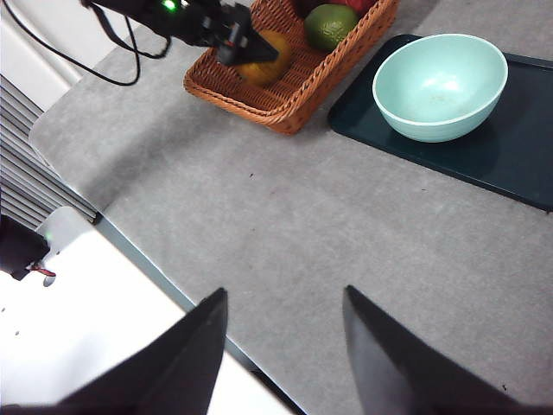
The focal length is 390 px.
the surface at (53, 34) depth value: 47in.
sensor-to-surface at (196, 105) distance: 23in.
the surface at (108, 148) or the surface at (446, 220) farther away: The surface at (108, 148).
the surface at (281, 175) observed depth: 18in.
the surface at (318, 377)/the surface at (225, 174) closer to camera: The surface at (318, 377).
